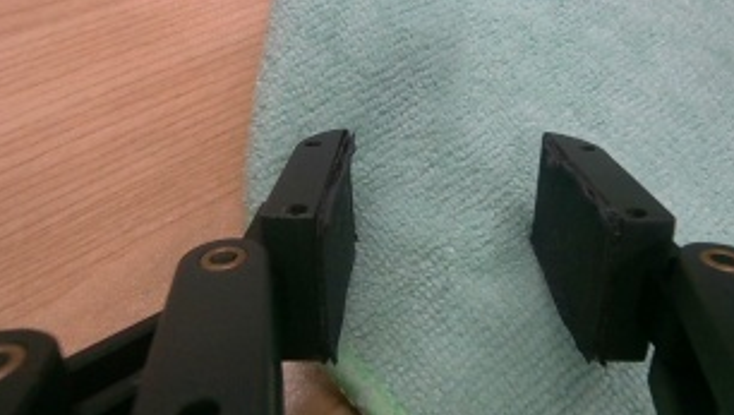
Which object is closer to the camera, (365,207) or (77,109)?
(365,207)

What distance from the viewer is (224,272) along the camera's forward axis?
7.0cm

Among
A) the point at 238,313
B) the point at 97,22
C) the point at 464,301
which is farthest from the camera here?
the point at 97,22

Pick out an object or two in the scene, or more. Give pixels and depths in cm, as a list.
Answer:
- fabric (624, 77): 11.8 cm

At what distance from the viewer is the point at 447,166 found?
104 millimetres

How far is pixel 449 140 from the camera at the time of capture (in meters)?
0.11

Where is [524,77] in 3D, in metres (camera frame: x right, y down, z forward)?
(0.036, -0.030, 0.116)

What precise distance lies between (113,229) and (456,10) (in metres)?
0.09

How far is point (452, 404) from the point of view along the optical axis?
0.09m

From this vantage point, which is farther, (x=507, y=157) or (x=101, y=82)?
(x=101, y=82)

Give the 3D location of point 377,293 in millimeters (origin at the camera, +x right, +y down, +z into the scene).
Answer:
(2, 15, 94)

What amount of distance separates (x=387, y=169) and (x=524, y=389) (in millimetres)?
48

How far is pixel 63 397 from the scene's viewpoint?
0.06 metres

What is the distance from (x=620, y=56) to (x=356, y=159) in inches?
2.82

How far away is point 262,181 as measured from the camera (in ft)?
0.34

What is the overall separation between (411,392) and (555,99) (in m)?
0.07

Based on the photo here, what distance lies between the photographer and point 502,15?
0.13m

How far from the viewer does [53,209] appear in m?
0.11
